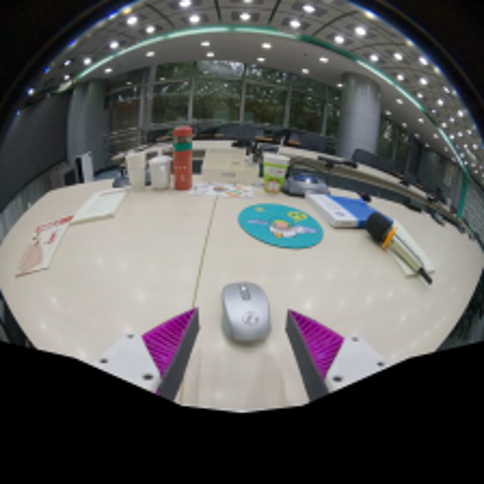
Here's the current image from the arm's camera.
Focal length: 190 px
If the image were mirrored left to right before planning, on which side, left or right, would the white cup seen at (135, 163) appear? right
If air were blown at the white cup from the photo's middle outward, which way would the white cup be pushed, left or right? left
